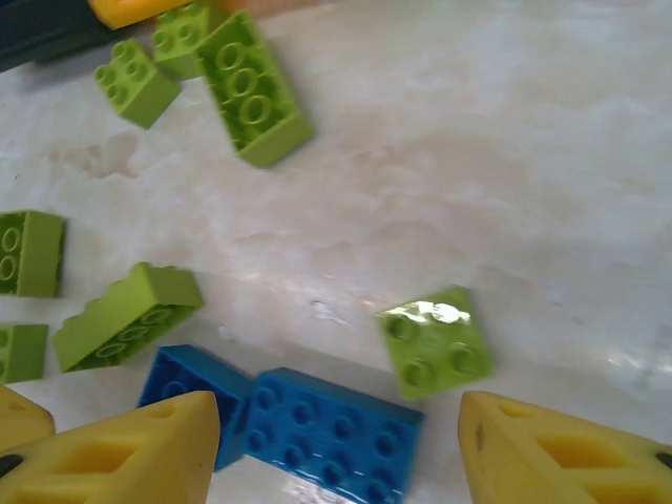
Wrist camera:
Q1. Okay, the glare-washed lime square located at <437, 341> versus the surface at <120, 363>: which one's closer to the camera?
A1. The glare-washed lime square located at <437, 341>.

Q2. From the camera, how far is the surface at <189, 475>? Roughly is fine.
A2. Approx. 77 millimetres.

Q3. How far do you reckon the surface at <579, 258> is from the glare-washed lime square located at <437, 341>? Roughly is fine.
A3. Approx. 58 millimetres.

Q4. What depth would a depth sensor at the camera report for the surface at <251, 435>? Roughly is fine.
A4. Approx. 157 millimetres.

Q5. Report the depth value at the surface at <544, 160>. Roughly is fine.
A5. Approx. 151 millimetres.

Q6. Let me know the depth of the surface at <408, 381>. Roughly is fine.
A6. Approx. 139 millimetres.

Q7. Guess how far the surface at <626, 239> is from the lens. Roughly is fine.
A7. Approx. 138 millimetres.

